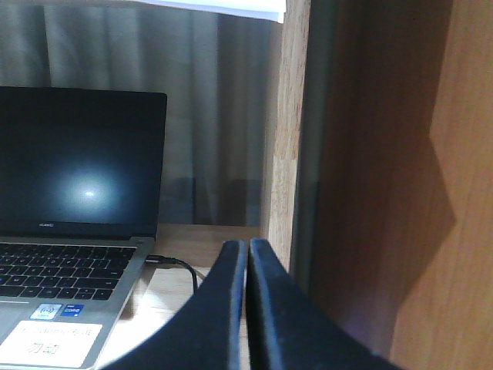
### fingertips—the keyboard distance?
0.413m.

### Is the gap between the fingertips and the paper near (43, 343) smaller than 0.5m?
Yep.

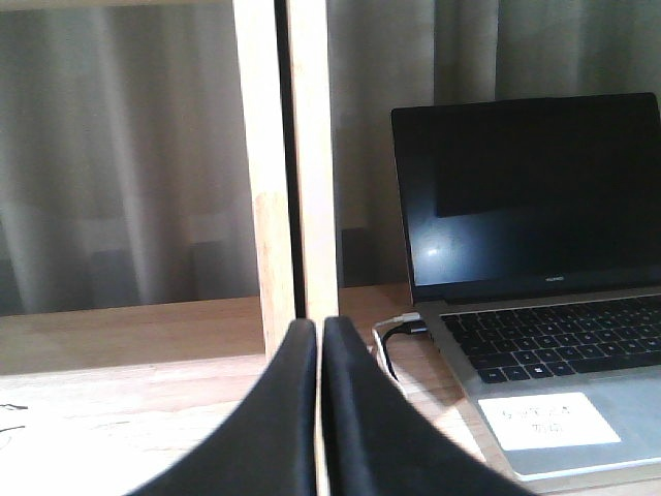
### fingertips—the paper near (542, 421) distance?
0.303m.

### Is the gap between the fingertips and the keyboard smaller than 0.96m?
Yep.

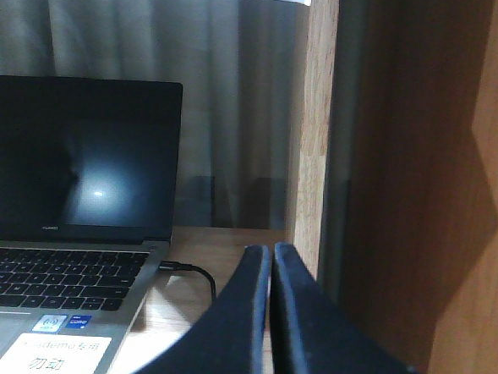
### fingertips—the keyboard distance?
0.416m.

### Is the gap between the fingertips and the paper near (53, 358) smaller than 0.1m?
Nope.

